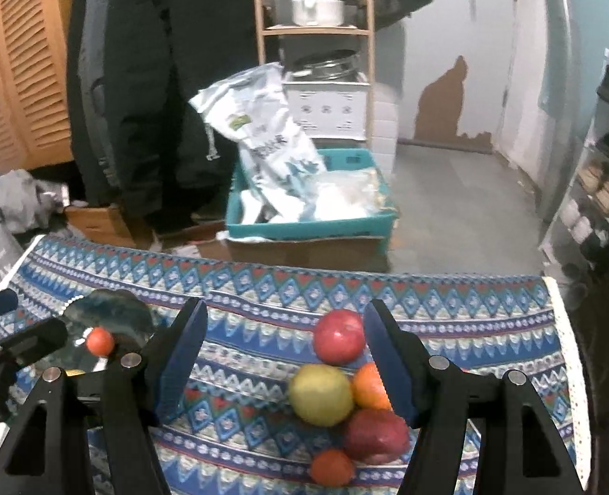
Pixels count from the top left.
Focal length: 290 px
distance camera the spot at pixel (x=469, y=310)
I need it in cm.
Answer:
38.7
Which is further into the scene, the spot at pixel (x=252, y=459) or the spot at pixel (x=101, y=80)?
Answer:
spot at pixel (x=101, y=80)
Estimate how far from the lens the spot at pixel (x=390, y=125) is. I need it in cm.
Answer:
105.5
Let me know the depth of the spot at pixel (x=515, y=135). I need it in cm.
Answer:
129.8
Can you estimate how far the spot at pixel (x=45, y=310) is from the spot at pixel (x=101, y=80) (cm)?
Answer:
51.4
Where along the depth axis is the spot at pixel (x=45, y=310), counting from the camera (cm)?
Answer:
39.7
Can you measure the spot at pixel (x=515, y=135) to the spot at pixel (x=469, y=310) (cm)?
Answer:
155.0
